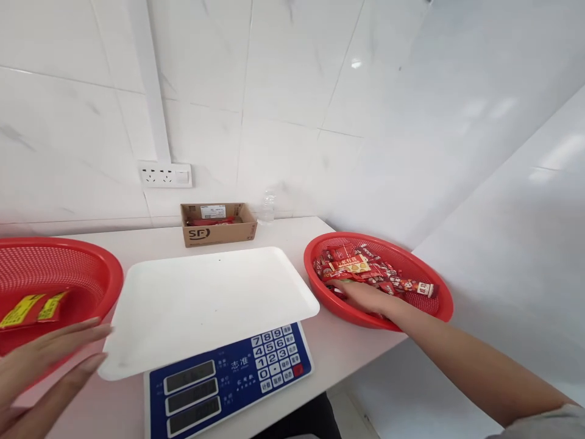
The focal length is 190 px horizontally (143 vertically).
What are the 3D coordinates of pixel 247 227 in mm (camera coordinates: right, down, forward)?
(-138, 35, 590)

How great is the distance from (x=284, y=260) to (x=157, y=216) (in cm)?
44.7

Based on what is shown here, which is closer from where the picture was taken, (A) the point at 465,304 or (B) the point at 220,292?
(B) the point at 220,292

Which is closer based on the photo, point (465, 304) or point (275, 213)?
point (465, 304)

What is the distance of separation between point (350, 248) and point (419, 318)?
0.884ft

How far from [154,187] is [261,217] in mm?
358

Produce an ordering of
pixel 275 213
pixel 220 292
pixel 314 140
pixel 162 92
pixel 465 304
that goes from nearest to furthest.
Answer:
pixel 220 292, pixel 162 92, pixel 465 304, pixel 314 140, pixel 275 213

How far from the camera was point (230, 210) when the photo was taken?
0.681 metres

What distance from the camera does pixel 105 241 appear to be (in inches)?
36.18

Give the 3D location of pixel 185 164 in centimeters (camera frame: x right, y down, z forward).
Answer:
(-28.4, -19.3, 50.7)

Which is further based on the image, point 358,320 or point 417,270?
point 417,270

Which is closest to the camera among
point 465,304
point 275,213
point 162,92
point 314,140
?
point 162,92

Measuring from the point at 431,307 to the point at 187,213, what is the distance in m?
0.741

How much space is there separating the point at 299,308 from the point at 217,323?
0.441ft

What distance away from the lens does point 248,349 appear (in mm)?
294

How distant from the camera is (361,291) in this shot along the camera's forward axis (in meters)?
0.383

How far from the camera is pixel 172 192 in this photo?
555 mm

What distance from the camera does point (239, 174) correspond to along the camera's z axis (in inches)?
24.04

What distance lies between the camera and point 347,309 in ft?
1.182

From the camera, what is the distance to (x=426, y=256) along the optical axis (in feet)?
1.711

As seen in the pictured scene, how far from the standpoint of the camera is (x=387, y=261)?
586 mm

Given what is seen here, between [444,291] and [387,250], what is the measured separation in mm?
182

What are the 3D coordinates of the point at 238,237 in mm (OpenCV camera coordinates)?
(-172, 78, 611)
